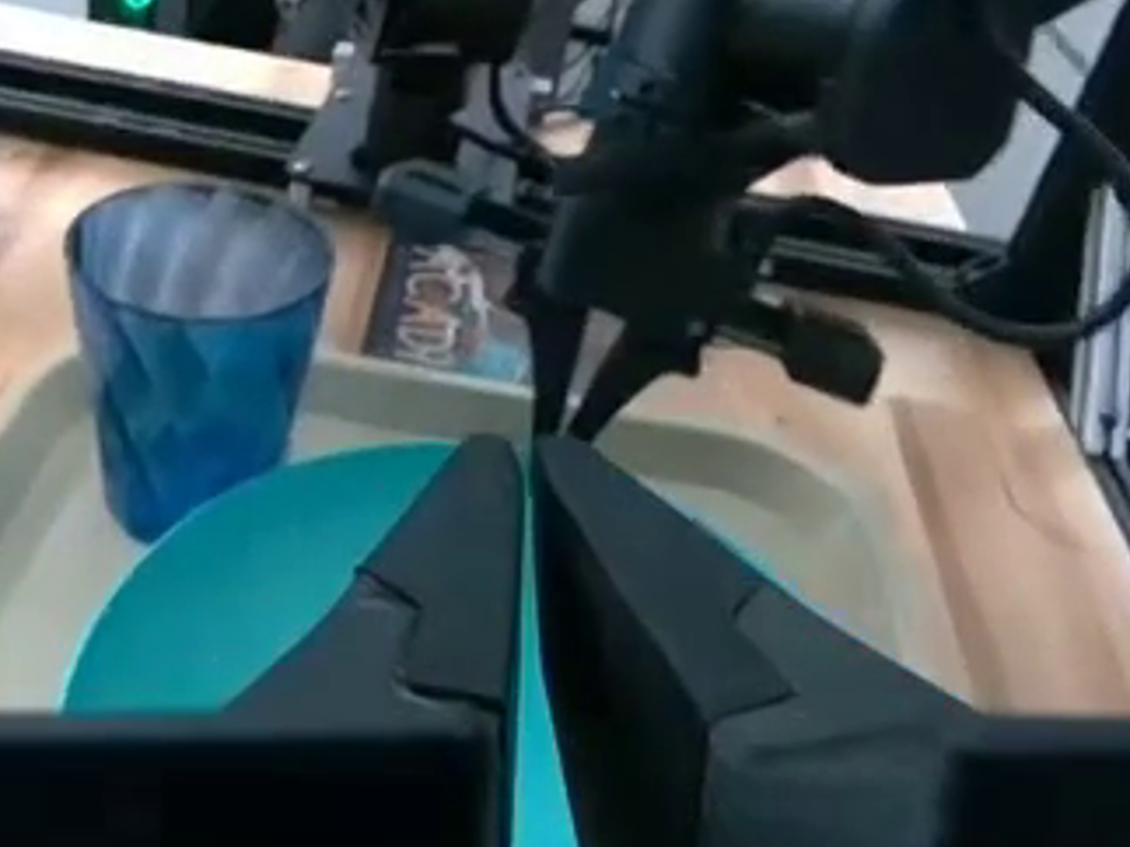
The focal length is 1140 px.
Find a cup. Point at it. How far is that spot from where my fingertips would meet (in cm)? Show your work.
Where the fingertips would meet: at (553, 495), depth ≈ 11.0 cm
Cup: at (197, 358), depth ≈ 38.1 cm
Forward = object depth − fingertip depth = 38.1 − 11.0 = 27.1 cm
Right of the fingertips ≈ -9.4 cm
Down from the fingertips ≈ 0.2 cm
Straight-line distance = √(forward² + right² + down²) = √(27.1² + (-9.4)² + 0.2²) = 28.7 cm
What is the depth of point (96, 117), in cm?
67.4
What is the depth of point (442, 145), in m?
0.64
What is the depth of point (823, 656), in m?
0.07
